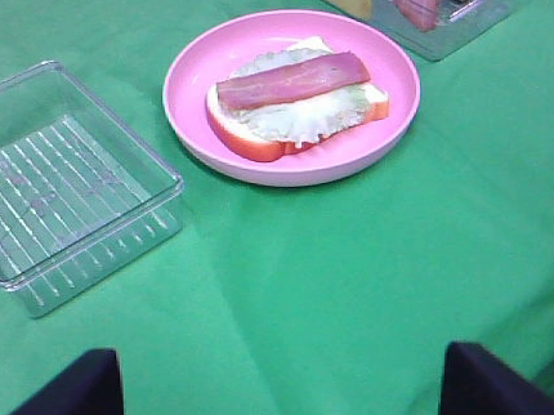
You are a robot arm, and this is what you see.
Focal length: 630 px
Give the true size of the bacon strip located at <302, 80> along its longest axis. The longest visible dimension of the bacon strip located at <302, 80> is 0.13 m.
